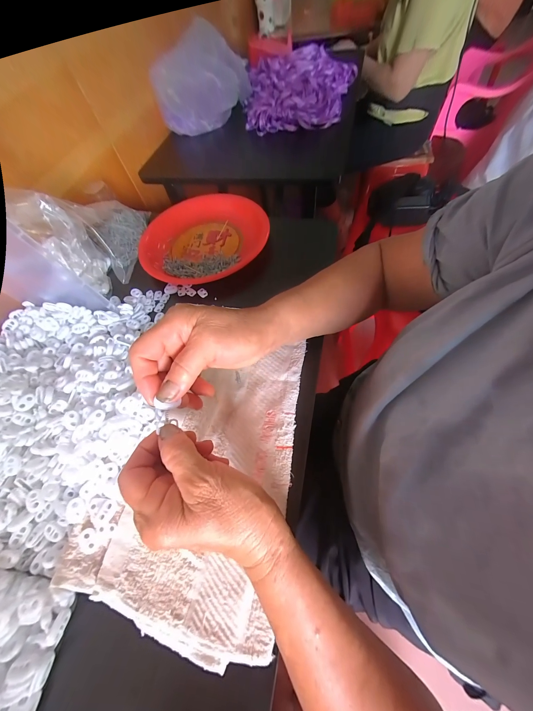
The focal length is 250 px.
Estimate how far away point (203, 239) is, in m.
0.419
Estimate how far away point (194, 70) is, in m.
0.540
